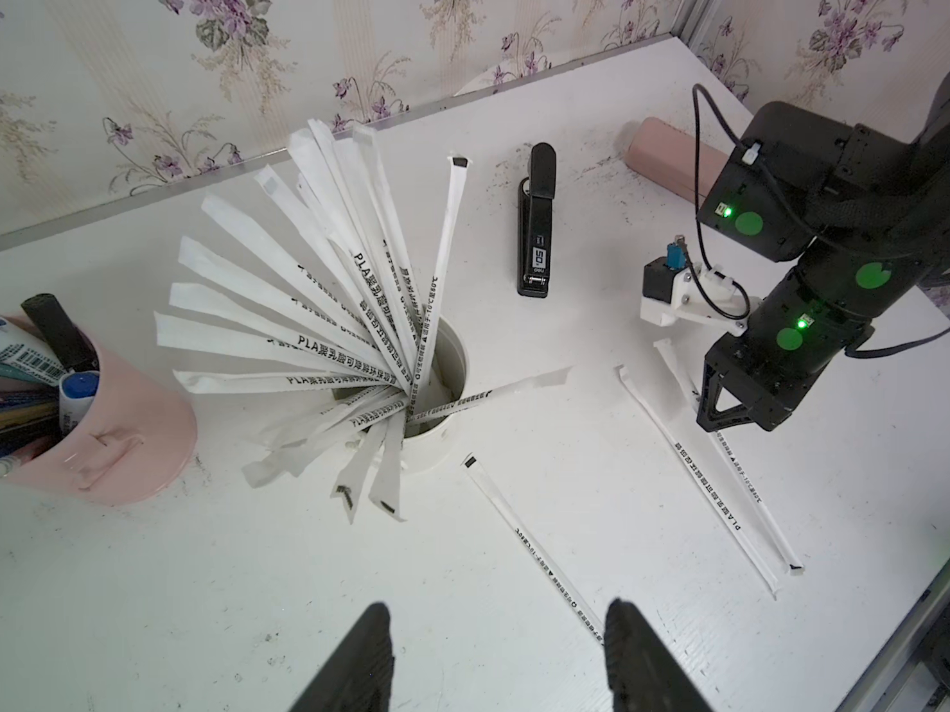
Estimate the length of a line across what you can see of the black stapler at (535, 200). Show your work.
Real size ≈ 15.5 cm
Endpoints: (530, 297), (539, 142)
Size in the image = sqrt((539 - 530)^2 + (297 - 142)^2) = 155 px
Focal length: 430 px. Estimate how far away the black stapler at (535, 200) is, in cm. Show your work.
Distance = focal length * real size / size in the image = 430 * 15.5 / 155 = 43.0 cm
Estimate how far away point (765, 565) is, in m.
0.399
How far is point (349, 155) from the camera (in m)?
0.236
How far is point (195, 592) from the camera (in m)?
0.319
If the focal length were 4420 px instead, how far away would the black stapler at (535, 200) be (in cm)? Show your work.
Distance = focal length * real size / size in the image = 4420 * 15.5 / 155 = 442.0 cm
